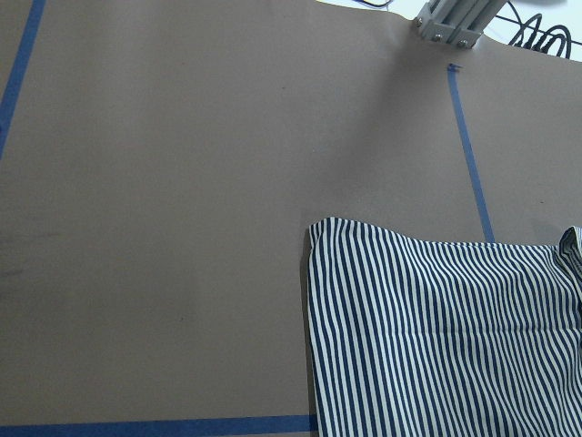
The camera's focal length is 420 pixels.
Q: Length of the straight line joining the spot at pixel (327, 225) and the spot at pixel (107, 95)?
[A] 100 mm
[B] 203 mm
A: B
Q: Estimate the camera's range to the spot at pixel (296, 315).
[A] 55 mm
[B] 97 mm
[C] 172 mm
[D] 305 mm
A: D
Q: What is the distance between the camera and the spot at pixel (258, 50)?
[A] 45 mm
[B] 93 mm
[C] 396 mm
[D] 192 mm
A: C
Q: Which one's further back, the spot at pixel (7, 328) or the spot at pixel (107, 95)?
[A] the spot at pixel (7, 328)
[B] the spot at pixel (107, 95)
A: B
Q: Need to know how much deeper the spot at pixel (251, 15) is than the spot at pixel (50, 75).
[A] 149 mm
[B] 83 mm
A: B
